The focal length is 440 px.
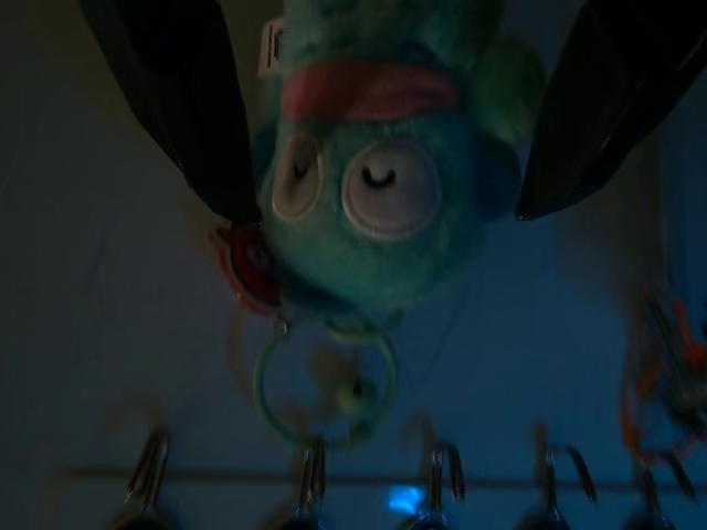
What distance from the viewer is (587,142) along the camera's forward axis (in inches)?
3.23

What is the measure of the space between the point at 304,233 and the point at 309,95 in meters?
0.031

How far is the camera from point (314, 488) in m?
0.142

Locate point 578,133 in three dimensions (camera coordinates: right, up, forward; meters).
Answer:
(0.043, 0.027, 0.084)

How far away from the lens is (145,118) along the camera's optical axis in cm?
7.3

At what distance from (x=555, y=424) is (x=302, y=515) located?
0.098m

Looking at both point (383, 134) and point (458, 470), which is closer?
point (383, 134)

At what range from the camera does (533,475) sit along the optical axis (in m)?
0.161

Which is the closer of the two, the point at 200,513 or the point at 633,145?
the point at 633,145

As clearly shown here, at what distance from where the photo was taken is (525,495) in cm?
16.0

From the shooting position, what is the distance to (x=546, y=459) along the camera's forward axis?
0.534ft

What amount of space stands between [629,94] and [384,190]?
0.151 ft

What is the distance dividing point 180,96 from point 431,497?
0.473 ft

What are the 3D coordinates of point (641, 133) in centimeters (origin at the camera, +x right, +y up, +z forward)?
(5.1, 2.5, 7.8)

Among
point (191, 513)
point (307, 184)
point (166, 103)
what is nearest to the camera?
point (166, 103)

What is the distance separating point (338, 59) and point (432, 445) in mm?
128

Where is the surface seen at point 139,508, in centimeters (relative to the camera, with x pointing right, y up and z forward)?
(-6.7, -7.4, 13.5)

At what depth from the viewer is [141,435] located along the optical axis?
138 millimetres

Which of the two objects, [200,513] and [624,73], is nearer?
[624,73]

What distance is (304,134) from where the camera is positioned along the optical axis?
0.099 m

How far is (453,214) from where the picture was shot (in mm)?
97

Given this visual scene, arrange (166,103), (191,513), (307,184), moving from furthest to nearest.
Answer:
1. (191,513)
2. (307,184)
3. (166,103)
